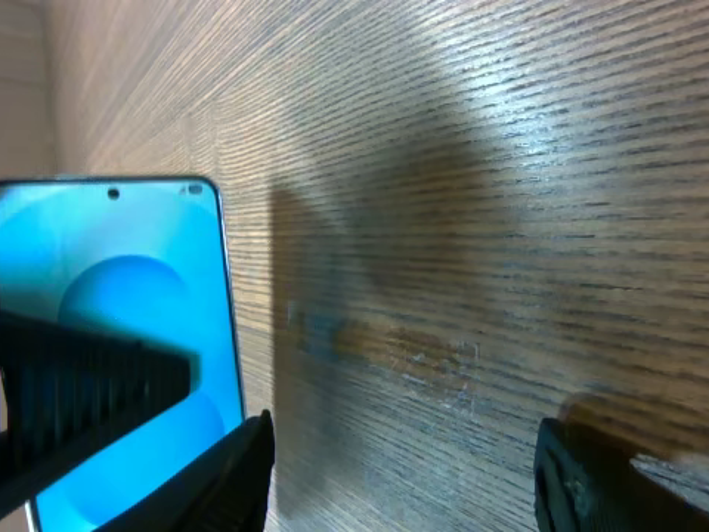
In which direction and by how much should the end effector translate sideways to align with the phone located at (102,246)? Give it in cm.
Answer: Estimate: 9.0 cm left.
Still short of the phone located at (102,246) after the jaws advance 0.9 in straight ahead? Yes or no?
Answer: Yes
